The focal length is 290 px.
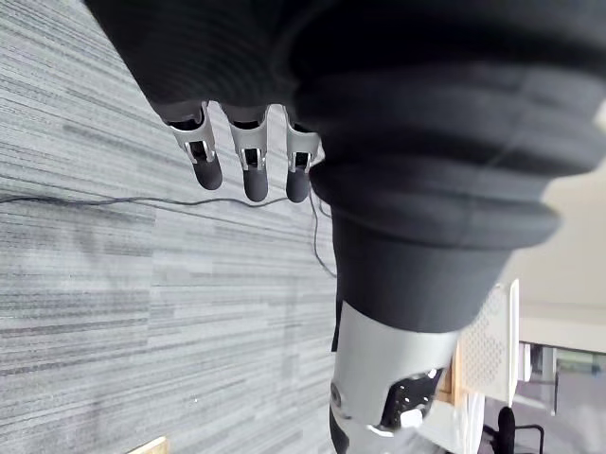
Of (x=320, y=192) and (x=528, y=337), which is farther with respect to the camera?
(x=528, y=337)

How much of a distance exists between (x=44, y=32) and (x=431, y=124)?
2.293 feet

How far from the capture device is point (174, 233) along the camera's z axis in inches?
25.61

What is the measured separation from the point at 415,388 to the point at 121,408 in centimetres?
69.3

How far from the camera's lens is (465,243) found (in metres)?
0.065

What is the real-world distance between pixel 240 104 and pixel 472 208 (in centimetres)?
6.6

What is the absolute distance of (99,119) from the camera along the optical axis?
530mm

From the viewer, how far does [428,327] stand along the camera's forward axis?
0.074m

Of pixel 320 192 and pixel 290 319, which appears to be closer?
pixel 320 192

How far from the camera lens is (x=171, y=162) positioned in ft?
2.099

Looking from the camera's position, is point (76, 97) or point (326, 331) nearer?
point (76, 97)

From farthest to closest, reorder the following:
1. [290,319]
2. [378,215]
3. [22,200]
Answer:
[290,319]
[22,200]
[378,215]

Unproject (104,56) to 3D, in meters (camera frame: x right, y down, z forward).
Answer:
(-0.385, -0.339, 0.533)

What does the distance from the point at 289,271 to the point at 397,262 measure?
88.9cm

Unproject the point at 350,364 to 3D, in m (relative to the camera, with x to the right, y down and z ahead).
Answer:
(0.013, 0.039, 0.088)

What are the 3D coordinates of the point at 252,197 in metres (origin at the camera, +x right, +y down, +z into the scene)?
(-0.041, -0.028, 0.203)

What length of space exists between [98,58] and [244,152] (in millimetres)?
589

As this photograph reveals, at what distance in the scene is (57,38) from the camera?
47.9cm

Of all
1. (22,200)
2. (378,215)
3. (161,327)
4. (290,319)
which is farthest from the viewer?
(290,319)

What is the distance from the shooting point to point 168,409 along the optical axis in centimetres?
63.8

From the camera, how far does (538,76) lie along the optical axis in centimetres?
4.8

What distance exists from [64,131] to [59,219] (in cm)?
15.2

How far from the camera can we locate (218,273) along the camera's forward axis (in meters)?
0.742
